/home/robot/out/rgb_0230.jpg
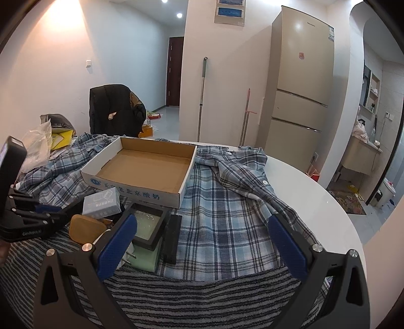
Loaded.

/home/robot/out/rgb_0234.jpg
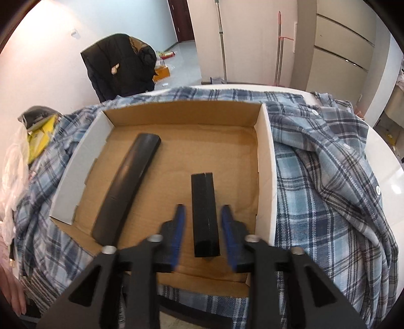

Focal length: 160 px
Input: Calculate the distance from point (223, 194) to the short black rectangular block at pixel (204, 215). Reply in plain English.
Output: A string stretched from point (223, 194) to the short black rectangular block at pixel (204, 215) would measure 0.047 m.
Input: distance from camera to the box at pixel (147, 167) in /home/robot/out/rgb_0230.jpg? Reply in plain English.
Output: The picture puts the box at pixel (147, 167) in /home/robot/out/rgb_0230.jpg at a depth of 0.372 m.
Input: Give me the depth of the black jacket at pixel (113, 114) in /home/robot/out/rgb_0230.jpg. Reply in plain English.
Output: The depth of the black jacket at pixel (113, 114) in /home/robot/out/rgb_0230.jpg is 1.301 m.
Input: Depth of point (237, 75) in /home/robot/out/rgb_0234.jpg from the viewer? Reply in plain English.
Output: Relative to the camera, point (237, 75) in /home/robot/out/rgb_0234.jpg sits at a depth of 1.326 m.
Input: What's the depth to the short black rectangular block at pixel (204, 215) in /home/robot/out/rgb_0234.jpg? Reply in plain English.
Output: Looking through the camera, the short black rectangular block at pixel (204, 215) in /home/robot/out/rgb_0234.jpg is about 0.110 m away.
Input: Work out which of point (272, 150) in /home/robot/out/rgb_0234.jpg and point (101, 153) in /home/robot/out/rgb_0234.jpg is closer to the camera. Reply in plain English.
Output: Comparing how far point (272, 150) in /home/robot/out/rgb_0234.jpg and point (101, 153) in /home/robot/out/rgb_0234.jpg are from the camera, the nearer is point (272, 150) in /home/robot/out/rgb_0234.jpg.
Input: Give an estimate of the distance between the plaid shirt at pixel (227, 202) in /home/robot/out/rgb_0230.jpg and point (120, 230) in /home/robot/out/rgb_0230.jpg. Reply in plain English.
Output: From the plaid shirt at pixel (227, 202) in /home/robot/out/rgb_0230.jpg to point (120, 230) in /home/robot/out/rgb_0230.jpg it is 0.243 m.
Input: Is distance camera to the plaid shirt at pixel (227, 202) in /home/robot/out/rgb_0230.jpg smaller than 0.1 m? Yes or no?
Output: no
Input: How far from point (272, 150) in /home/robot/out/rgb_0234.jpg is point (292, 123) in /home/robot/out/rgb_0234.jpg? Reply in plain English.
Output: A string stretched from point (292, 123) in /home/robot/out/rgb_0234.jpg to point (272, 150) in /home/robot/out/rgb_0234.jpg would measure 0.074 m.
